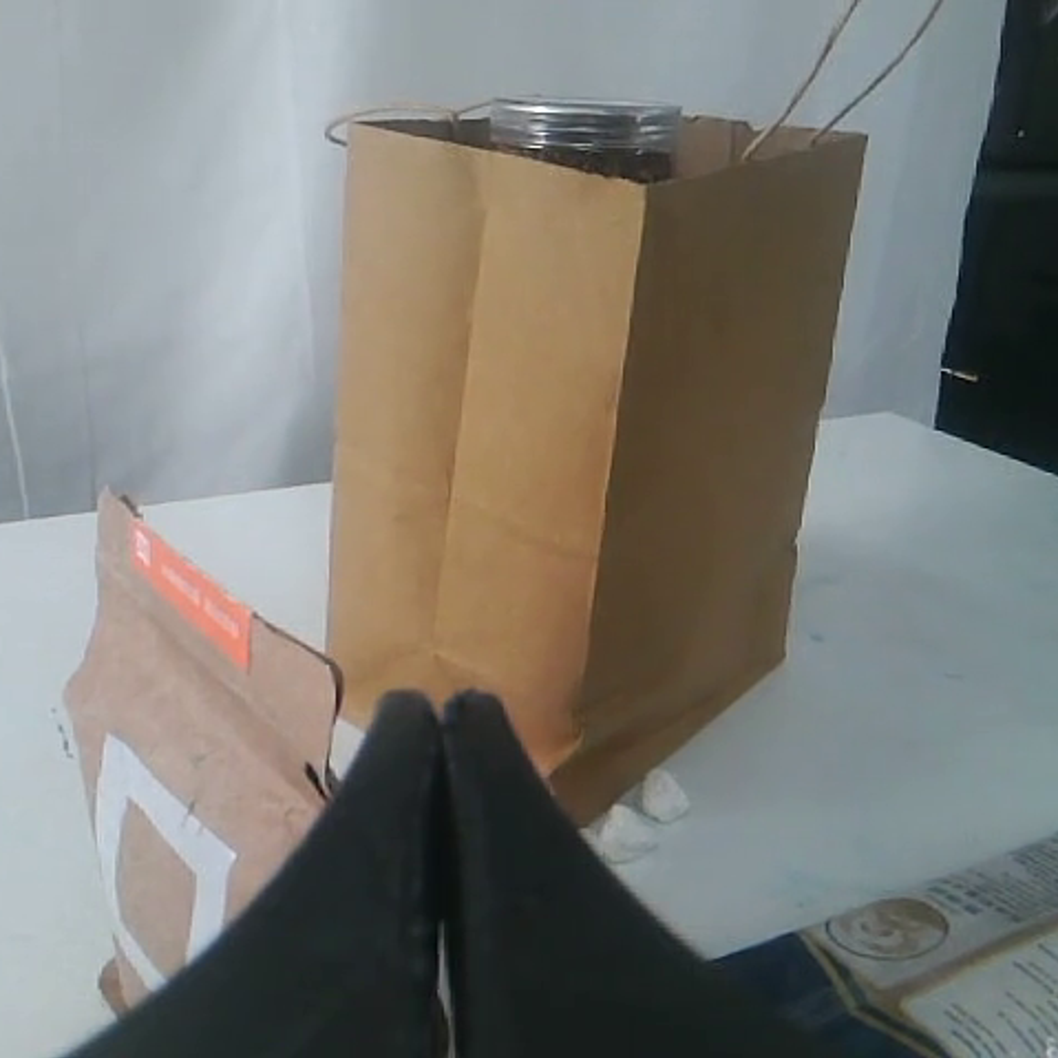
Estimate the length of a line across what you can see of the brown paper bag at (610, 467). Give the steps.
Physical size ≈ 21.8 cm
Opposite edges: (336, 454), (806, 478)
Apparent size = sqrt((806 - 336)^2 + (478 - 454)^2) = 471 px
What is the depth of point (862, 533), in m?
0.761
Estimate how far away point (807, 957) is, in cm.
35.5
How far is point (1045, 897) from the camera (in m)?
0.416
